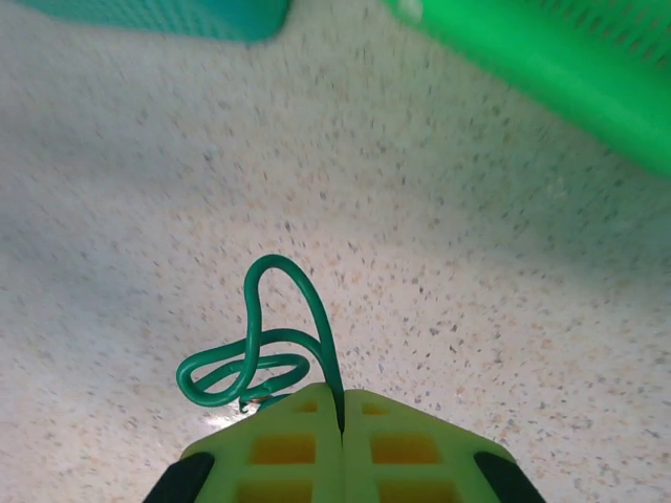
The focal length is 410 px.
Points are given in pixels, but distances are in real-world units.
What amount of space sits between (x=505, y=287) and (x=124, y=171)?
249mm

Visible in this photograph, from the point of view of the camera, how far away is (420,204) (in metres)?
0.21

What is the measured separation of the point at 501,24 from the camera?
10.7 centimetres

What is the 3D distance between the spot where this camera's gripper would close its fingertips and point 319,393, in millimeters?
11

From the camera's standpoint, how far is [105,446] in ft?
0.85

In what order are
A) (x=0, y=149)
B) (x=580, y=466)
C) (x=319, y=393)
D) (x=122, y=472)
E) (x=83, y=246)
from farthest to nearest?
(x=0, y=149) > (x=83, y=246) > (x=122, y=472) > (x=580, y=466) > (x=319, y=393)

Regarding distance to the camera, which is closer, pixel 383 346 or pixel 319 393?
pixel 319 393

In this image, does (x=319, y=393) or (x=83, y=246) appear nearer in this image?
(x=319, y=393)

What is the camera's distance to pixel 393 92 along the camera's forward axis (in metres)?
0.22

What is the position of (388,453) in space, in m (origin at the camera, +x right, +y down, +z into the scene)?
(0.009, 0.035, 0.071)

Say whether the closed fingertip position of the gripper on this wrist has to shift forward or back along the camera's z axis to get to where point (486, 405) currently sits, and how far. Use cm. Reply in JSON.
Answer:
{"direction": "forward", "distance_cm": 9.7}

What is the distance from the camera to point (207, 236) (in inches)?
9.79

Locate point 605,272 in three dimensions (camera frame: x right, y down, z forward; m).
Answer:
(0.119, 0.008, 0.180)

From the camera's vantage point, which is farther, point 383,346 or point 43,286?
point 43,286

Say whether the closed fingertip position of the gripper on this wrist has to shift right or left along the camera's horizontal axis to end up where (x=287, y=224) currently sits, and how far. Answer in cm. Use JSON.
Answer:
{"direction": "left", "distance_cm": 2.9}

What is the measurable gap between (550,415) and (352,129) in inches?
6.73

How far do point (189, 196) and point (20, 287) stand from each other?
157mm

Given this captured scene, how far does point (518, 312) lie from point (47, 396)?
304 mm

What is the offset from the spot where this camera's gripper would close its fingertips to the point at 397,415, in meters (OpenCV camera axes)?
(0.010, -0.005, -0.017)

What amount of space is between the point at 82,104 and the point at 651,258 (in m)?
0.36

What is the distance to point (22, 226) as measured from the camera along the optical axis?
30.2cm

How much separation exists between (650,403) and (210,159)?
0.26 m

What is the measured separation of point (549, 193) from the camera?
190 millimetres

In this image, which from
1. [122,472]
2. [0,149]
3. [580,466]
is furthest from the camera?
[0,149]

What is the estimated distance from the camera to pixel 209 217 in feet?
0.82

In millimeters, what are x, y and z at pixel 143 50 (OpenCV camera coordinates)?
(-134, -142, 281)

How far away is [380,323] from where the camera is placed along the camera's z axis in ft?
0.69
